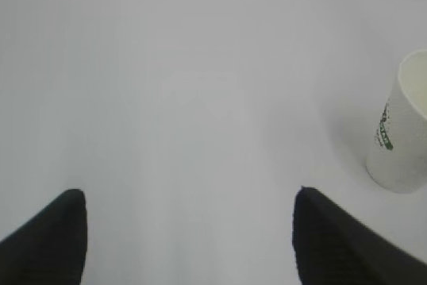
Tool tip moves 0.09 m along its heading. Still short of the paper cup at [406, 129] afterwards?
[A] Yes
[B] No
[A]
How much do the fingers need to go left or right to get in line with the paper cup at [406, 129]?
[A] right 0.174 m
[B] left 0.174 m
[A]
